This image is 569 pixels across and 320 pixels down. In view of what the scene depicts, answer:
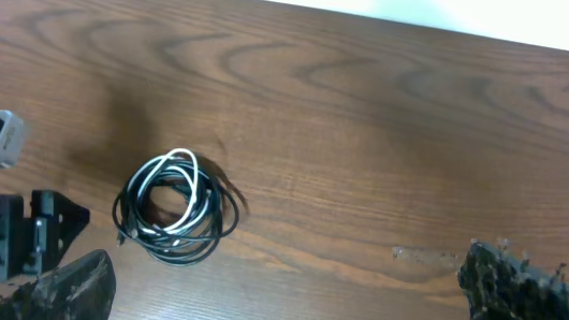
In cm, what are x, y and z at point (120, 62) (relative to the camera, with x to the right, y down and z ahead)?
(-22.4, -13.3, 46.9)

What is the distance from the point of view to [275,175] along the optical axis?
42.9 centimetres

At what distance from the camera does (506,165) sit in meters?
0.43

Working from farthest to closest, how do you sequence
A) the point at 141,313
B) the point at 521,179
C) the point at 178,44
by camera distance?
the point at 178,44 > the point at 521,179 > the point at 141,313

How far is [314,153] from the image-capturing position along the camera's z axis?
436 mm

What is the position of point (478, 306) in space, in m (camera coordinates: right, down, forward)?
(0.049, 0.037, 0.089)

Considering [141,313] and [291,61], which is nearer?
[141,313]

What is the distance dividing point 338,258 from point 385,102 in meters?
0.21

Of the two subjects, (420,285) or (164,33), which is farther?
(164,33)

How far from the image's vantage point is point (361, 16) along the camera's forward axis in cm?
48.6

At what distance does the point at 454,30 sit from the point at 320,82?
20.4cm

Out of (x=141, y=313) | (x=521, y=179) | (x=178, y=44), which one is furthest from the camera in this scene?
(x=178, y=44)

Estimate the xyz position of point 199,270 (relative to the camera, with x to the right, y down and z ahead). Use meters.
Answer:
(-0.098, 0.126, 0.401)

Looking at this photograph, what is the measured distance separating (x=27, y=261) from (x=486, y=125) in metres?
0.51

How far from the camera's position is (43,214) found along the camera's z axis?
0.28 meters

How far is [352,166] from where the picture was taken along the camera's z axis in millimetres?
431

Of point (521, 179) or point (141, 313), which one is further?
point (521, 179)

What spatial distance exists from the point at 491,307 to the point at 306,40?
441 millimetres

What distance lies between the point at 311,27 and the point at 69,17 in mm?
347

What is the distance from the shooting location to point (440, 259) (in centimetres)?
40.3

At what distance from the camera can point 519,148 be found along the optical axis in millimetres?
436

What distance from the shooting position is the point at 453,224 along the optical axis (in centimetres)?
41.2

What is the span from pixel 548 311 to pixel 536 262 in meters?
0.42
